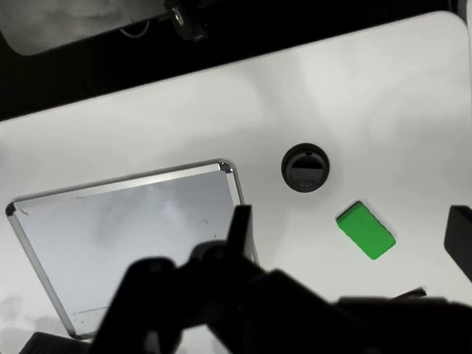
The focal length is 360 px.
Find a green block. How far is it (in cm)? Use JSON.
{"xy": [359, 224], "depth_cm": 61.5}
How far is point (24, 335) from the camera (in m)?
0.659
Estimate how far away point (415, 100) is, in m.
0.563
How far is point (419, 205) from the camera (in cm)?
63.2
